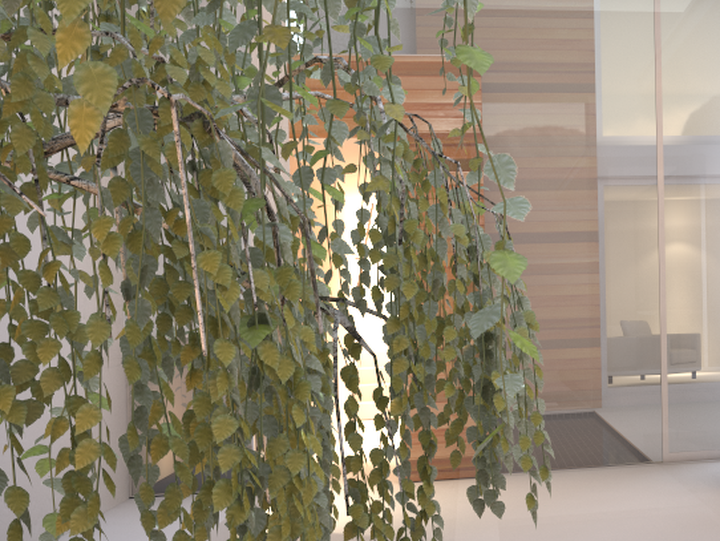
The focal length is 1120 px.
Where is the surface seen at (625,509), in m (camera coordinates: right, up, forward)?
(0.79, -0.73, 3.31)

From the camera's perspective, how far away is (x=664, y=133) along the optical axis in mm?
3333

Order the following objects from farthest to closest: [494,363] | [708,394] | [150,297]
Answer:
[708,394] > [494,363] > [150,297]

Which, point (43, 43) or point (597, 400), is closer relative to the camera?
point (43, 43)

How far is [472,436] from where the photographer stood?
1341 millimetres

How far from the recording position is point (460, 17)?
3.40 meters

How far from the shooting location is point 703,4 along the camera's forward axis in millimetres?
3333

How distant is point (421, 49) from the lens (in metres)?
3.41

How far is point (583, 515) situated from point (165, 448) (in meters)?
2.53

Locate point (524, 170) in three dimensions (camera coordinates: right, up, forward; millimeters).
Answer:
(470, 300, 3368)

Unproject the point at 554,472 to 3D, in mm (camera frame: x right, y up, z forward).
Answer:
(573, -606, 3333)

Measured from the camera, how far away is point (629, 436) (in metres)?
3.31

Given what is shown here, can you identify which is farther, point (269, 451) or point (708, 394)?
point (708, 394)

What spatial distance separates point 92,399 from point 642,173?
2025 millimetres

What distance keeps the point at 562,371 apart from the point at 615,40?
39.9 inches

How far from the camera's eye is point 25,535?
347 centimetres

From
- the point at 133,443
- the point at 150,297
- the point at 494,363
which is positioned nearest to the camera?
the point at 133,443

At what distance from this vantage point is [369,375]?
3.39 meters

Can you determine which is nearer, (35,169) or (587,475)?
(35,169)

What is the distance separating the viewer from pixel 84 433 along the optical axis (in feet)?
3.14

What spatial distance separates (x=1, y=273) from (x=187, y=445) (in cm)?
21

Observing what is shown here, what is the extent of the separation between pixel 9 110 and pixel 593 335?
8.46 ft

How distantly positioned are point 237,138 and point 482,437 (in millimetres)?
435
